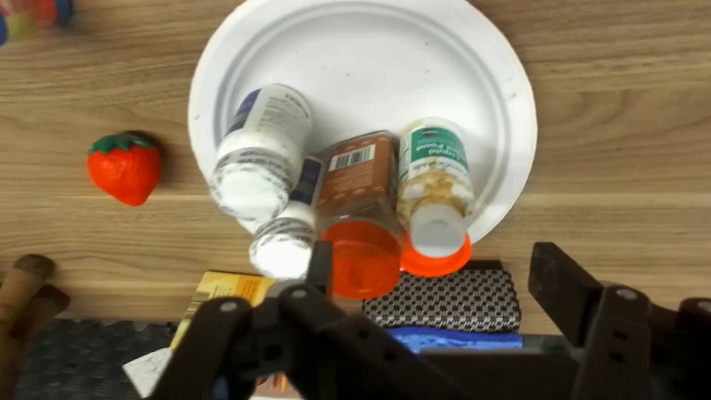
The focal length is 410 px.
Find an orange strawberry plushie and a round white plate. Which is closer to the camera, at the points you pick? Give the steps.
Orange strawberry plushie: at (124, 169), depth ≈ 26.7 cm
Round white plate: at (361, 56), depth ≈ 24.1 cm
Comparison: 24.1 < 26.7
Closer to the camera: round white plate
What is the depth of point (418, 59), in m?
0.239
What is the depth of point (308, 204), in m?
0.244
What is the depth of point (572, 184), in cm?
28.5
